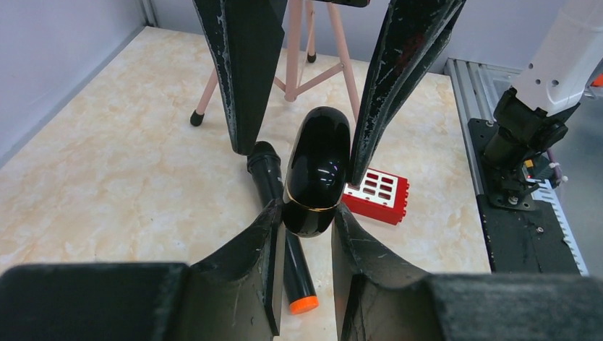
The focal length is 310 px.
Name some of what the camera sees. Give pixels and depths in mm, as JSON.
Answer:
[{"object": "glossy black charging case", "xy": [317, 177], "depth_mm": 113}]

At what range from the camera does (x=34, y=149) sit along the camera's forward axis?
0.483 meters

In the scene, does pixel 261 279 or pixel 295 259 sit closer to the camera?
pixel 261 279

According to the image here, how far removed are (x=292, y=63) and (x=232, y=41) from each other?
41.4 cm

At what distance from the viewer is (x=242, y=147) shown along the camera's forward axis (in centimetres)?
13.6

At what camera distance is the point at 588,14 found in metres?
0.312

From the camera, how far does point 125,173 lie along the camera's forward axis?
1.535 ft

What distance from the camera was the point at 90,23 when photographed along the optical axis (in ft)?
2.005

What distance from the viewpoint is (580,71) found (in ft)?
1.139

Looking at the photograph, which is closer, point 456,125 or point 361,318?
point 361,318

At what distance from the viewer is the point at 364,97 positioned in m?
0.104

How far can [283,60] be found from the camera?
681 mm

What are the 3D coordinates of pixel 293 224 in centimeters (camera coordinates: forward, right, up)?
(12.0, -0.3, -2.1)

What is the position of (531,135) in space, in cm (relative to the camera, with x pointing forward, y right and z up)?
(42.1, 31.7, 4.9)

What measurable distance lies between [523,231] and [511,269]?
7.1cm

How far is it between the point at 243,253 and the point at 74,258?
1.336 ft

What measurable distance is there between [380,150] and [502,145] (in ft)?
0.611

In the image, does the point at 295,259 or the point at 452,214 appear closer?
the point at 295,259
